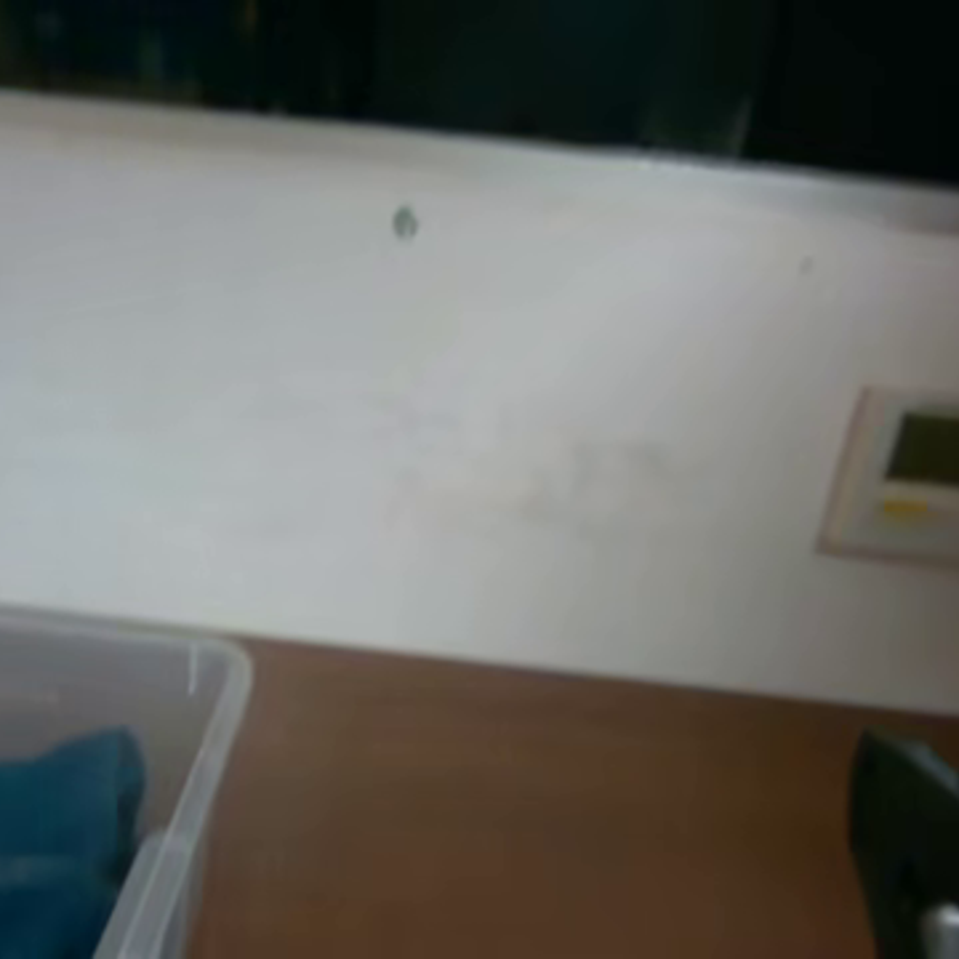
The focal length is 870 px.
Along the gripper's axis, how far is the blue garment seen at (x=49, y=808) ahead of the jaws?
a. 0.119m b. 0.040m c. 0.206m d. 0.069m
c
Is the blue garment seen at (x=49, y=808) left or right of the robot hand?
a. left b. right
a
